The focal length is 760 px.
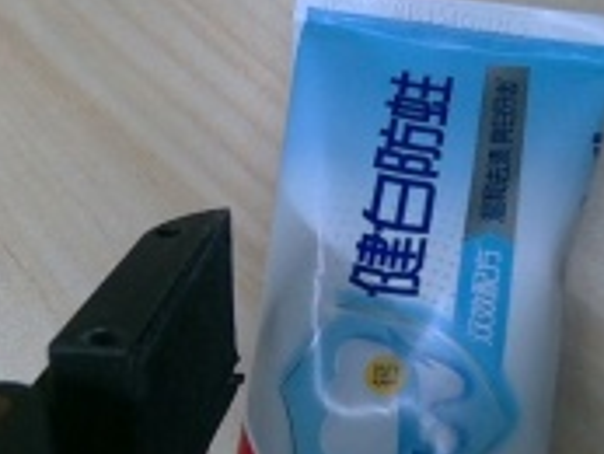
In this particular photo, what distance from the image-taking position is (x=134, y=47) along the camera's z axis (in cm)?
15.2

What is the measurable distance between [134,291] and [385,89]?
0.207 feet

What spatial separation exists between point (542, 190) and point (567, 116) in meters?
0.015

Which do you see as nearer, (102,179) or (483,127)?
(483,127)

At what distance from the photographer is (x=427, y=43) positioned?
12.9 centimetres

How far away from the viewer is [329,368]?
0.346ft

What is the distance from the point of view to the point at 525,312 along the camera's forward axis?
0.107 metres

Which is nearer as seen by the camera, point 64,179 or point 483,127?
point 483,127

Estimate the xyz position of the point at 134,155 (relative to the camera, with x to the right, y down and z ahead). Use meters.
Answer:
(-0.031, -0.014, 0.146)

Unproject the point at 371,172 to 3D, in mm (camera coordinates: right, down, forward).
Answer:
(11, -9, 119)

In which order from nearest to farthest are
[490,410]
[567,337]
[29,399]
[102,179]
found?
1. [29,399]
2. [490,410]
3. [567,337]
4. [102,179]

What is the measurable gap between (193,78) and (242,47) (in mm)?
11

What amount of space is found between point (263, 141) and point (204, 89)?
0.016 meters

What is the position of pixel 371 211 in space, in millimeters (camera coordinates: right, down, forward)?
(11, -2, 116)

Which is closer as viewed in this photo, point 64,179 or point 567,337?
point 567,337

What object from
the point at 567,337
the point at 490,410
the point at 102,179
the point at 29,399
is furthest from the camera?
the point at 102,179

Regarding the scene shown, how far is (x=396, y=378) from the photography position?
0.340 ft

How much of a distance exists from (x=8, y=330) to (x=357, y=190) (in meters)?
0.070

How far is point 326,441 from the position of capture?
0.102 m

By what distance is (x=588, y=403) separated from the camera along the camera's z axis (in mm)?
121

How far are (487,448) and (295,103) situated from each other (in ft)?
0.202

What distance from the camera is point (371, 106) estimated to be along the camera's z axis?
4.89 inches

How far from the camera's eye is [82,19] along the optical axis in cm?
15.6
